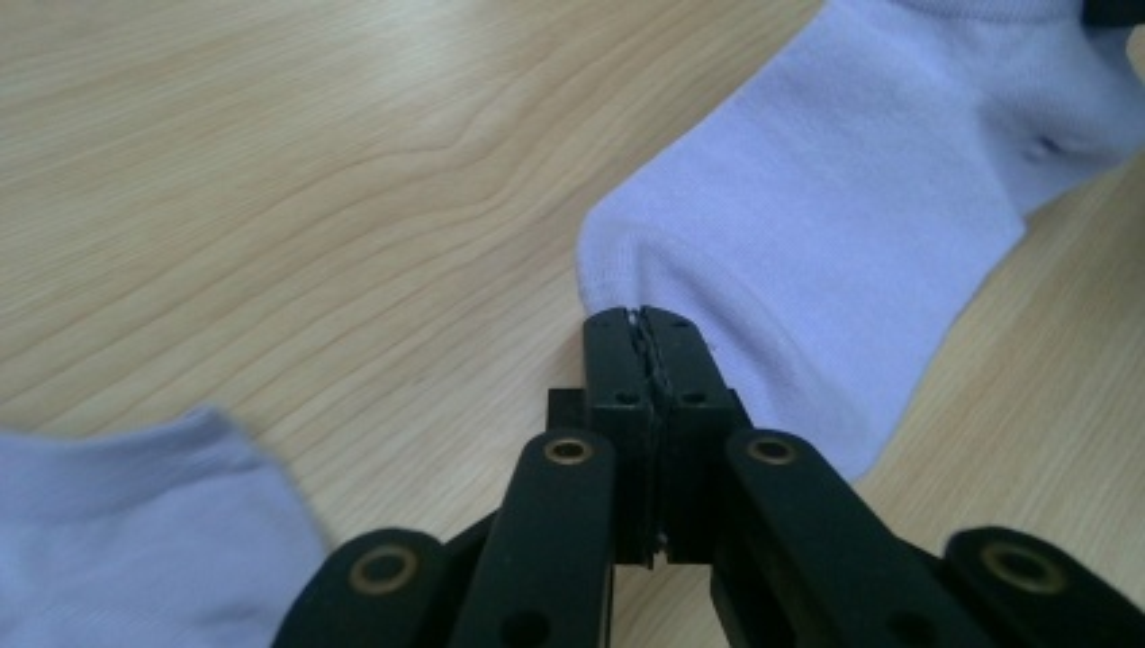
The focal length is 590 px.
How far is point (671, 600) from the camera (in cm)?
13.5
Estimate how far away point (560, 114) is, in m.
0.202
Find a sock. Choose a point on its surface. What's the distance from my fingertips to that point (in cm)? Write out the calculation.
Where the fingertips would meet: at (622, 363), depth ≈ 11.4 cm
Sock: at (814, 228), depth ≈ 14.3 cm
Ahead = object depth − fingertip depth = 14.3 − 11.4 = 2.9 cm
Right of the fingertips ≈ 4.9 cm
Down from the fingertips ≈ -3.1 cm
Straight-line distance = √(ahead² + right² + down²) = √(2.9² + 4.9² + (-3.1)²) = 6.5 cm
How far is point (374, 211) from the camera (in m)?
0.176
